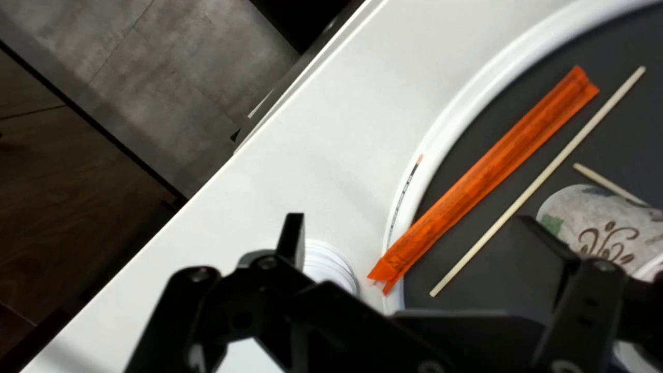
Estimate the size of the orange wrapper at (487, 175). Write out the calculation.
Actual span ≈ 21.1 cm
Endpoints: (375, 283), (588, 78)
Apparent span = √((588 − 375)² + (283 − 78)²) = 296 px
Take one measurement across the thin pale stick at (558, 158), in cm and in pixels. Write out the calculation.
Actual span ≈ 22.2 cm
Endpoints: (431, 296), (644, 67)
Apparent span = √((644 − 431)² + (296 − 67)²) = 313 px
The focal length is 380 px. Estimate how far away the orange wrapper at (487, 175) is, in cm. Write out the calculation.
Depth = focal length × actual span ÷ apparent span = 380 × 21.1 ÷ 296 = 27.1 cm
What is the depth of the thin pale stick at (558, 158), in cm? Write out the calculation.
Depth = focal length × actual span ÷ apparent span = 380 × 22.2 ÷ 313 = 27.0 cm
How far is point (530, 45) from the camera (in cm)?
25.0
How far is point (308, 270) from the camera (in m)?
0.31
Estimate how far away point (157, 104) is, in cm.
117.0
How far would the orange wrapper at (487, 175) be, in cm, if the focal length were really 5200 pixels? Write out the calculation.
Depth = focal length × actual span ÷ apparent span = 5200 × 21.1 ÷ 296 = 370.7 cm
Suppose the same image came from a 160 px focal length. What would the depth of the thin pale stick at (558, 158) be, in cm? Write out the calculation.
Depth = focal length × actual span ÷ apparent span = 160 × 22.2 ÷ 313 = 11.3 cm
